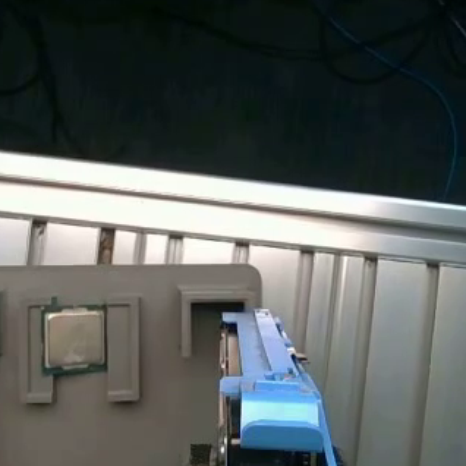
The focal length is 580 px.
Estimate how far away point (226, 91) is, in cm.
118.9
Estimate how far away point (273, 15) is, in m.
1.20
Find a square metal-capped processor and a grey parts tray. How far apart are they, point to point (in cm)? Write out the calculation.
Square metal-capped processor: at (76, 349), depth ≈ 32.2 cm
Grey parts tray: at (56, 389), depth ≈ 32.6 cm
Offset across the image ≈ 2.7 cm
Depth offset = 32.6 - 32.2 = 0.4 cm
Total distance = √(offset across the image² + depth offset²) = √(2.7² + 0.4²) = 2.7 cm
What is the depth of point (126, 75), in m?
1.17
